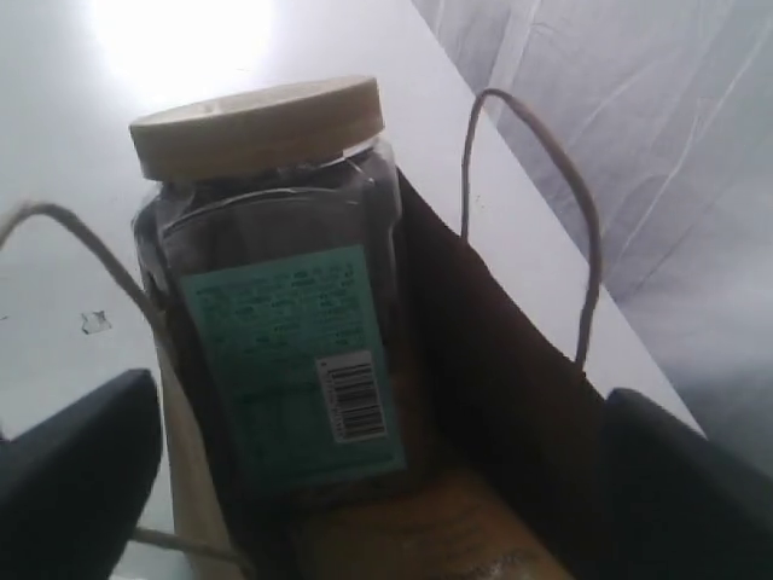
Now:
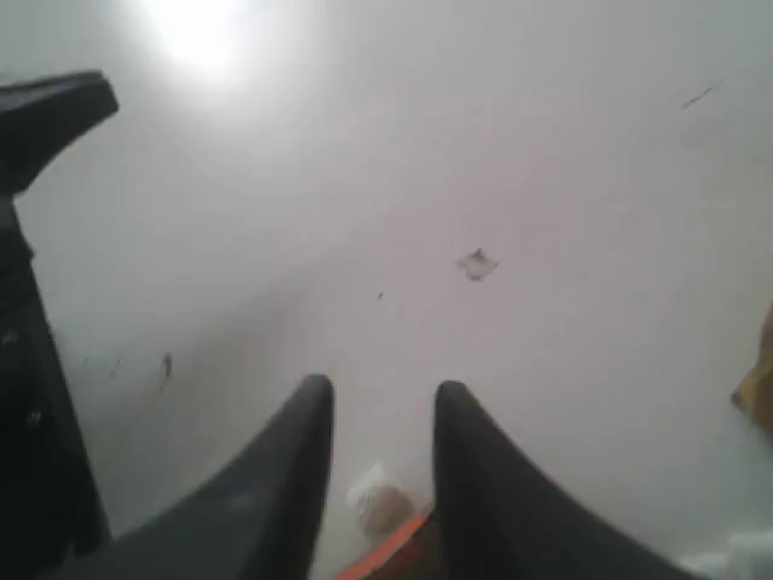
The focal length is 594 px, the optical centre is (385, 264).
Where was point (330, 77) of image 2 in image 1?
[99, 138]
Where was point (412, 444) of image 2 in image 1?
out of view
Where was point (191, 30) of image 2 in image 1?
[22, 53]
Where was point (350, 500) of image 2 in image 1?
out of view
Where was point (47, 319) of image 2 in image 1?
out of view
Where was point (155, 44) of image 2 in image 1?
out of view
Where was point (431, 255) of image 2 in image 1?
[72, 302]
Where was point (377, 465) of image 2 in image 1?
out of view
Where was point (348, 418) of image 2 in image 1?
out of view
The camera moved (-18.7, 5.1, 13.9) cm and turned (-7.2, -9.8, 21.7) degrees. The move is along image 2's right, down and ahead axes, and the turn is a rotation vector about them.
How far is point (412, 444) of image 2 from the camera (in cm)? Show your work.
Match in image 1: out of view, so can't triangulate
Estimated depth ≈ 34.0 cm
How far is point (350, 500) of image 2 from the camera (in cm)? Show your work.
Match in image 1: out of view, so can't triangulate
Estimated depth ≈ 33.2 cm
